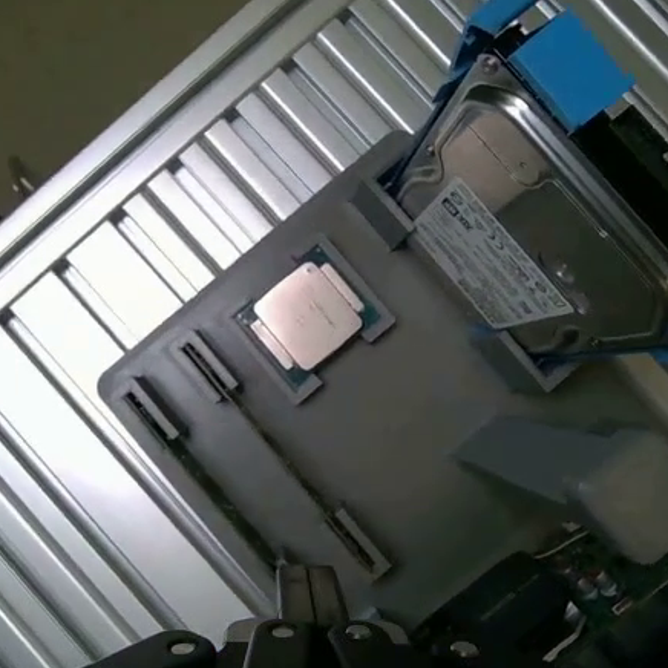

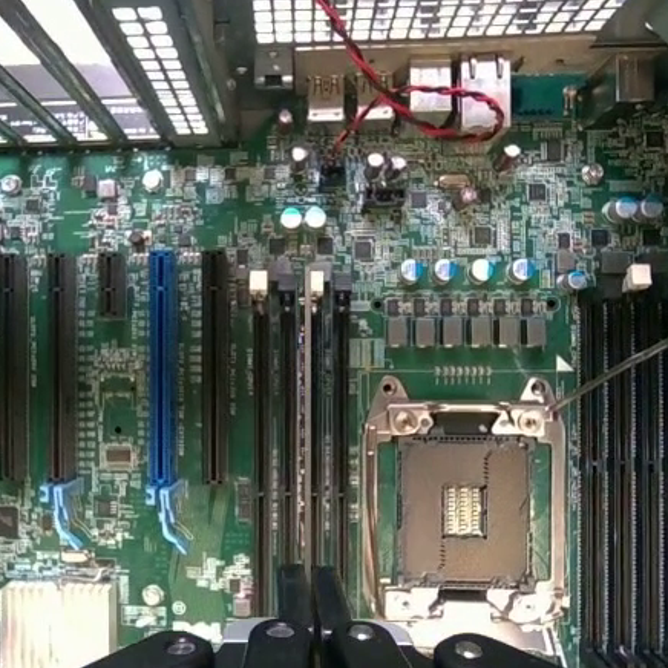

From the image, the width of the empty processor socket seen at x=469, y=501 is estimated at 5 cm.
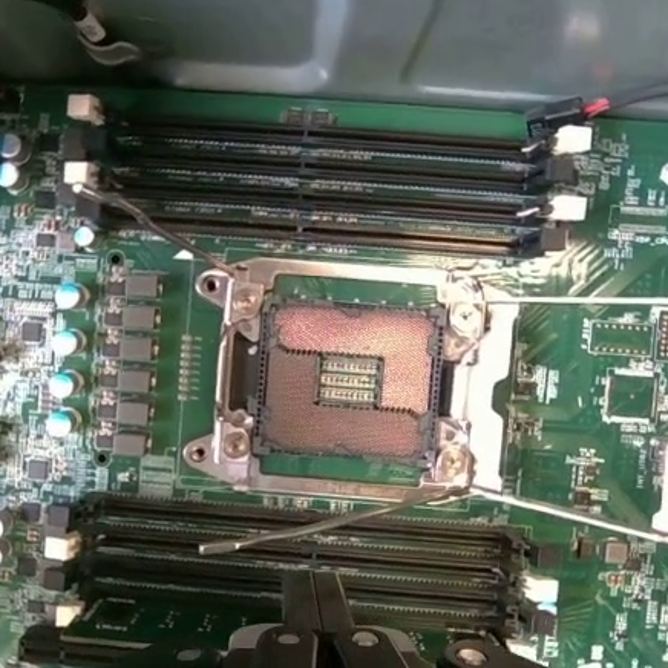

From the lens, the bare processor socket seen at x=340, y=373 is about 20 cm away.
